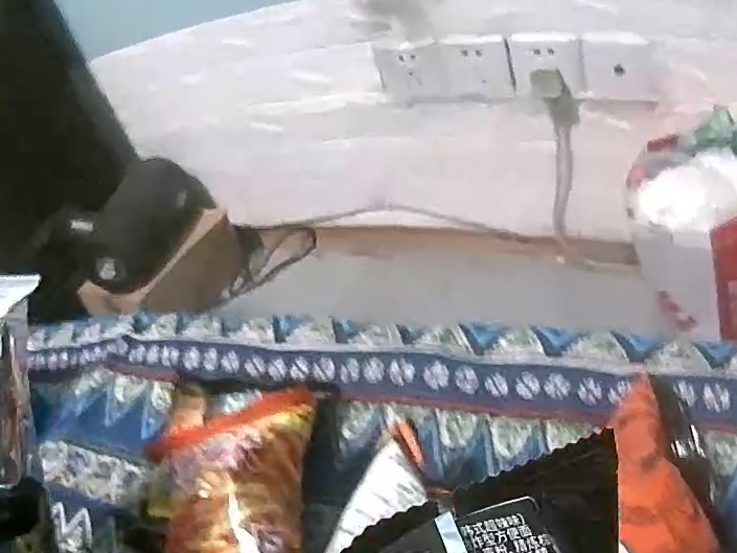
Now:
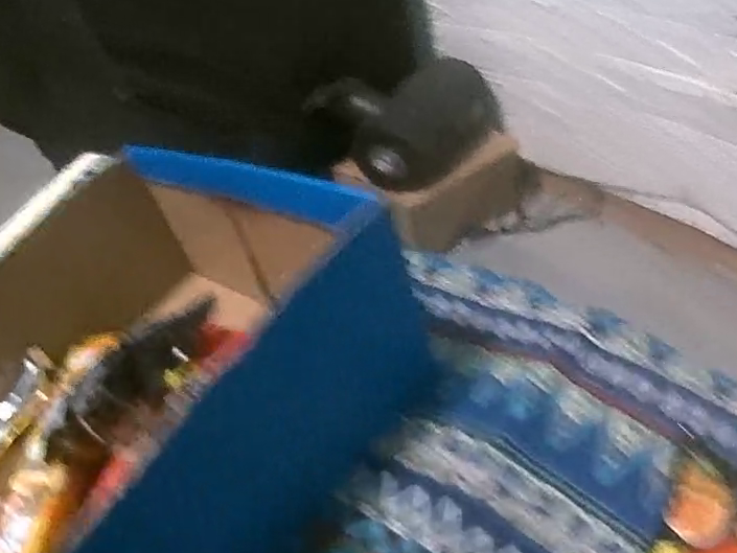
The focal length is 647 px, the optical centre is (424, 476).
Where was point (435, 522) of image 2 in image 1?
hidden
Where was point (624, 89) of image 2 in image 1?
[288, 128]
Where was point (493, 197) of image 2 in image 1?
[220, 268]
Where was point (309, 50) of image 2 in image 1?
[22, 194]
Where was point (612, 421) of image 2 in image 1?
[150, 391]
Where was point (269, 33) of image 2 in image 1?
out of view
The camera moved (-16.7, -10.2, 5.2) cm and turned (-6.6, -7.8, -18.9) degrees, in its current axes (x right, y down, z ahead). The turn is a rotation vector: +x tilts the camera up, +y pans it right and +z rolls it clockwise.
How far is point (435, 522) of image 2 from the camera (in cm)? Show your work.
Same point in image 1: hidden, so can't triangulate
Depth ≈ 27.9 cm
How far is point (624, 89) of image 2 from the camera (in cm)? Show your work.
Same point in image 1: (288, 128)
Lens distortion: too large to triangulate
Depth ≈ 72.0 cm
